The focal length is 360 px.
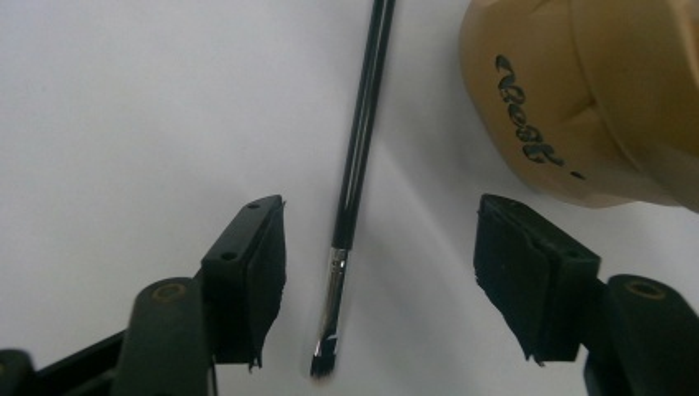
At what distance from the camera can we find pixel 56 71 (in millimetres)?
127

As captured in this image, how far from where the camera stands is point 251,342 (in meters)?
0.067

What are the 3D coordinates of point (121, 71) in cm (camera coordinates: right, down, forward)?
(-8.2, -4.5, 12.8)

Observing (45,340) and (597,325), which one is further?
(45,340)

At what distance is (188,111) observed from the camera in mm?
129

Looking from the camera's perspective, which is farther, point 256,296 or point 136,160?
point 136,160

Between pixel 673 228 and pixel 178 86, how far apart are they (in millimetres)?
195

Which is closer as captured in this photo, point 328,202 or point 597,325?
point 597,325

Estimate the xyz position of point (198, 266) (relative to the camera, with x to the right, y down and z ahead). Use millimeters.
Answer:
(-56, 26, 133)

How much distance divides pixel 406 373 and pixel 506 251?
0.081 meters

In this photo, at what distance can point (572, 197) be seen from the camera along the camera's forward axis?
0.111 m

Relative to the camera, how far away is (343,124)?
5.18 inches

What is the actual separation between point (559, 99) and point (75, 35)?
0.156 meters

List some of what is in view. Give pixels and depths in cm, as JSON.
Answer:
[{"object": "thin black makeup brush", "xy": [358, 174], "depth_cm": 13.2}]

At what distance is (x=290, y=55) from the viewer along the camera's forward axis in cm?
12.9

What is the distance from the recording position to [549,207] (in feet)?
0.446

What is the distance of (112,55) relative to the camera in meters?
0.127

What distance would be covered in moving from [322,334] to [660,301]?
0.343 ft
